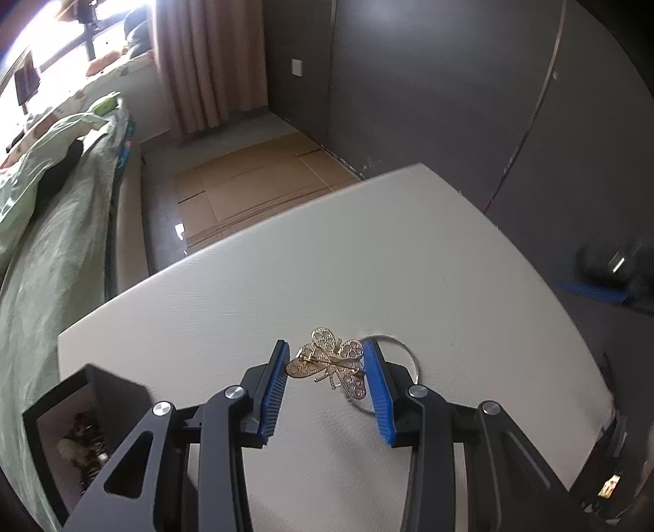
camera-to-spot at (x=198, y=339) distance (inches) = 5.9
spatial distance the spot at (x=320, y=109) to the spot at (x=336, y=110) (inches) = 4.7
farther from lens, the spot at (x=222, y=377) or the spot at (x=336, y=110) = spot at (x=336, y=110)
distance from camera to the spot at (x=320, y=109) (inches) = 35.8
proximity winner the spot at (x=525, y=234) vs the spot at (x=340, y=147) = spot at (x=525, y=234)
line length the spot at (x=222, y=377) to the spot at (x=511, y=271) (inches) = 9.8
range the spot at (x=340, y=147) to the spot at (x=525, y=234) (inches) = 31.0
